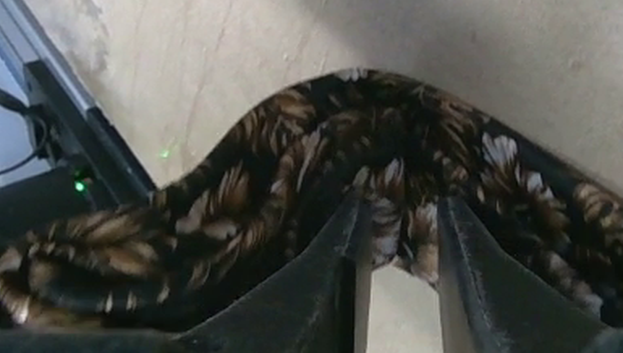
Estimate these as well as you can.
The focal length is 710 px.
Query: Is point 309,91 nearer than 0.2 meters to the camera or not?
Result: yep
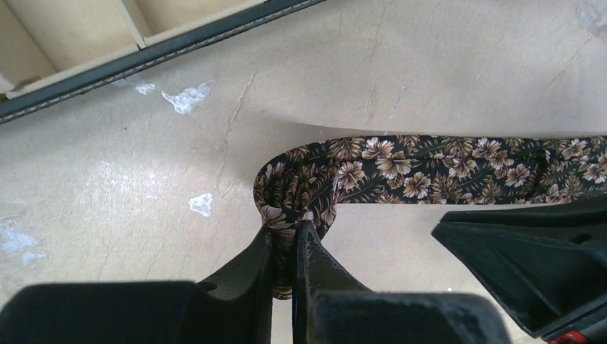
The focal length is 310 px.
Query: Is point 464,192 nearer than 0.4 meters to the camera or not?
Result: yep
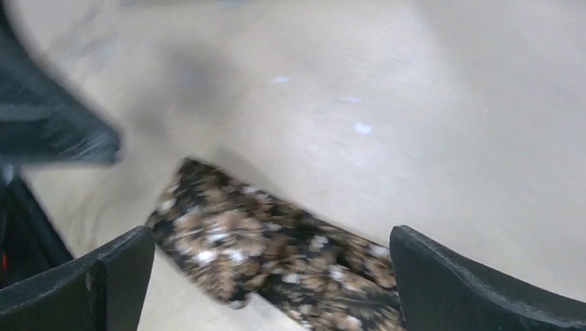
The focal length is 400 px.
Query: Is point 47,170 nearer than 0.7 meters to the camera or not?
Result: yep
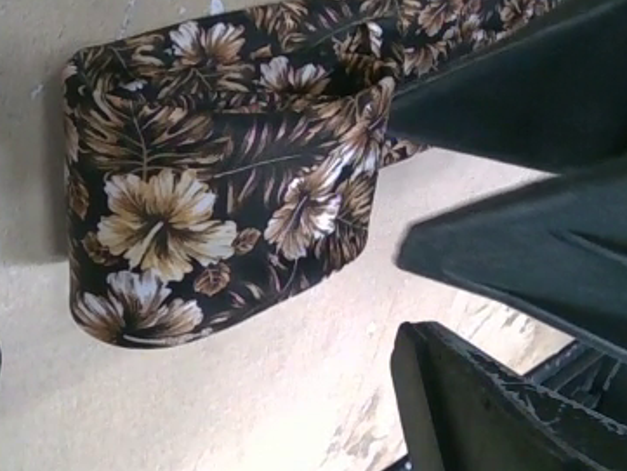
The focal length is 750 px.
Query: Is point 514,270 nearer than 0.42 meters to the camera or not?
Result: yep
